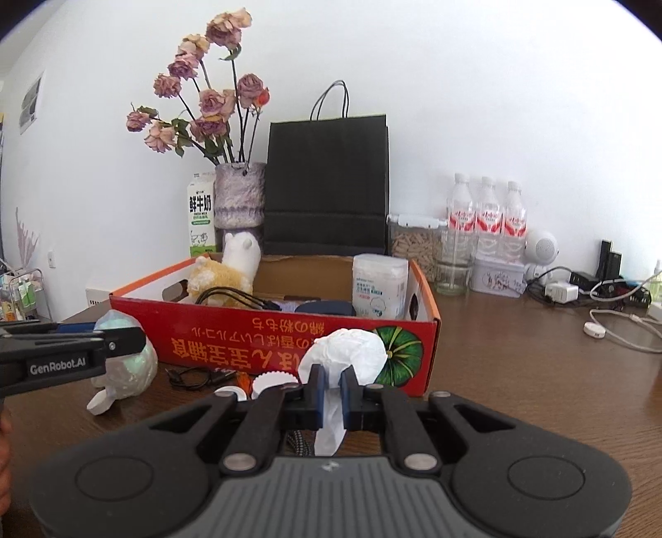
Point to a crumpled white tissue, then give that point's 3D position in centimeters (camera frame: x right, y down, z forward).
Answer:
(344,352), at (0.6, 2.5, 14.4)

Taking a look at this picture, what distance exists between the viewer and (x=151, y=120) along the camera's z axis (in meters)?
0.560

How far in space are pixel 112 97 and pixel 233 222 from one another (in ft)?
2.731

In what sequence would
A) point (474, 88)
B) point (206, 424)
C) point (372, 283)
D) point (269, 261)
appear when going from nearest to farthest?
point (206, 424) < point (372, 283) < point (269, 261) < point (474, 88)

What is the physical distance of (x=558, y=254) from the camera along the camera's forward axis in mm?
579

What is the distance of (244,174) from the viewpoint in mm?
598

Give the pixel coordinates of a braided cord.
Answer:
(298, 443)

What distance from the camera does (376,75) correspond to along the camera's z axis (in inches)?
22.18

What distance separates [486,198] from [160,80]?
2.497ft

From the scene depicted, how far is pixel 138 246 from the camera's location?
875 millimetres

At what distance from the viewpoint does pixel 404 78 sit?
1.806 ft

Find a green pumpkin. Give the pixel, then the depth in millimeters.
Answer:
[401, 356], 231 millimeters

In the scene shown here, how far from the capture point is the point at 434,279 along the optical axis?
54.6 cm

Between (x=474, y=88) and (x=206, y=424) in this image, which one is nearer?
(x=206, y=424)

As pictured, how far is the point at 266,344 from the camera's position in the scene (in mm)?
246

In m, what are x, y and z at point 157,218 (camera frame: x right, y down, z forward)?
(-0.540, -0.250, 0.821)

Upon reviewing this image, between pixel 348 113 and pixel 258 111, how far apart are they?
0.241 metres

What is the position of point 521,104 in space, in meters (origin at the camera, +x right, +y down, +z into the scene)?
(0.432, -0.443, 0.498)

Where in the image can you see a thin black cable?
[195,378]

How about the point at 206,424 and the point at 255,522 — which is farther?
the point at 206,424

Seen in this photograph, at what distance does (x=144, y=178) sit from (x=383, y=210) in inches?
30.10
